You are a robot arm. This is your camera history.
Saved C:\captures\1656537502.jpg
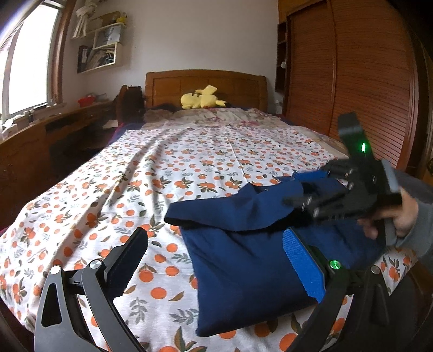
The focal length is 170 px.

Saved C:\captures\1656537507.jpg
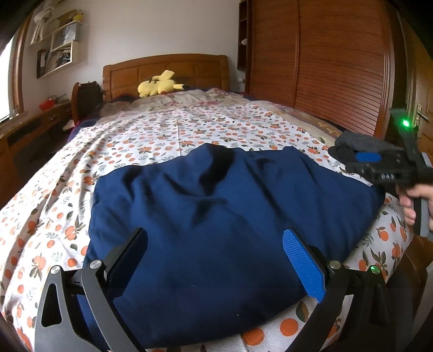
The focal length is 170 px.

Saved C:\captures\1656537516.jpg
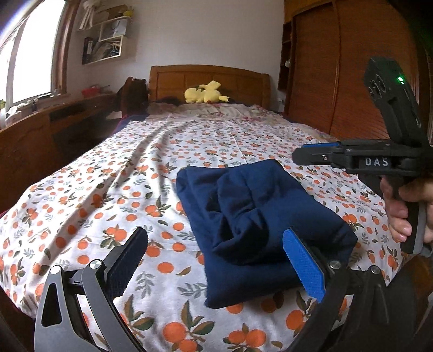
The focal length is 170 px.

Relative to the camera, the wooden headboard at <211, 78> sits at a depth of 66.3 in.
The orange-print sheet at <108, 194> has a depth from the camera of 12.9 in.
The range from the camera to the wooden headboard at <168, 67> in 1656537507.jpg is 58.1 in.
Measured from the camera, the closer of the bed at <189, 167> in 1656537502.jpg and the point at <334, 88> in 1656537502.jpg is the bed at <189, 167> in 1656537502.jpg.
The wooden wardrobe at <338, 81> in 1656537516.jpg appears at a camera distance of 33.2 in.
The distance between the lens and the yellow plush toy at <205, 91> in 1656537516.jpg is 63.3 in.
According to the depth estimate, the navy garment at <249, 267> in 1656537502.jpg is 7.4 in from the camera.
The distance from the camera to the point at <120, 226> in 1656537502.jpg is 11.3 in.
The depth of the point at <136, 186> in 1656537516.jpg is 14.6 in.
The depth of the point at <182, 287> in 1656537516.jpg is 6.5 in.
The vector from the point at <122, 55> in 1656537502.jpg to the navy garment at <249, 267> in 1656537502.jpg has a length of 92.2 in.
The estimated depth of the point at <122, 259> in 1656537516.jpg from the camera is 2.8 in.
